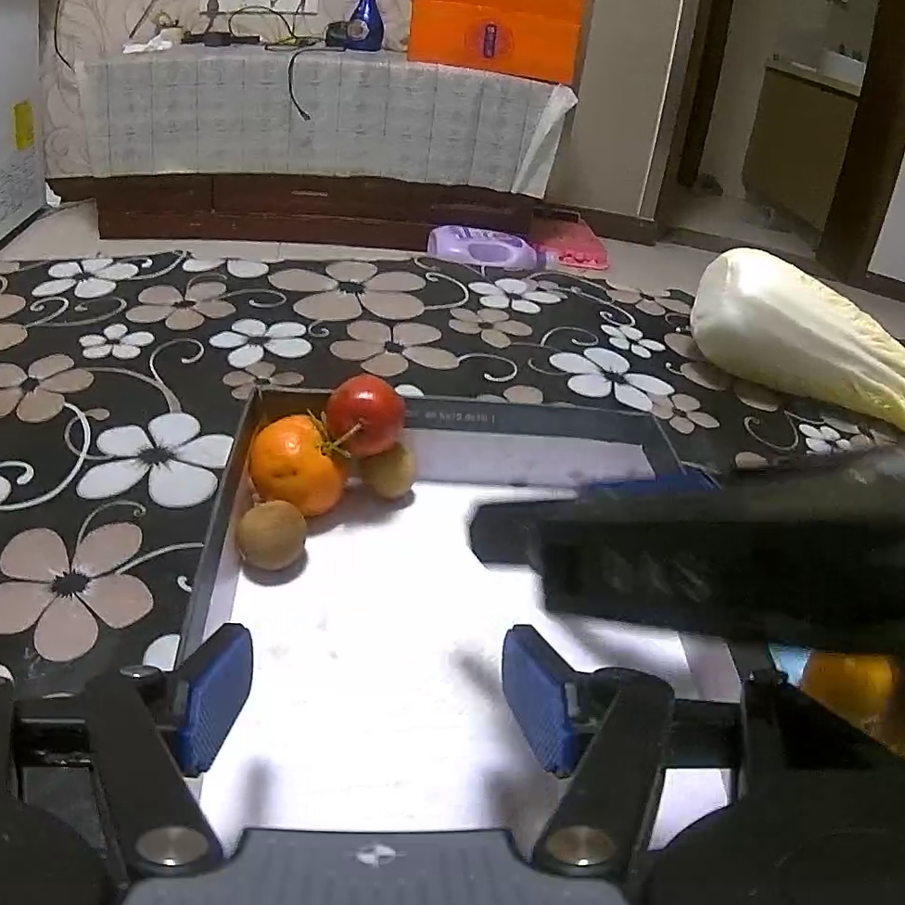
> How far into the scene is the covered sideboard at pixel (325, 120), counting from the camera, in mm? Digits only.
1518
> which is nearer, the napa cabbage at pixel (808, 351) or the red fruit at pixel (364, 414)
red fruit
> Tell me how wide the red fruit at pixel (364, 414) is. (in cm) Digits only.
3.2
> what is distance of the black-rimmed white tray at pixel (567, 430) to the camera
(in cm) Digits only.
28.9
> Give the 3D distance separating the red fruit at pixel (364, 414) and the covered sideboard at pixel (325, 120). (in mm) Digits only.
1524
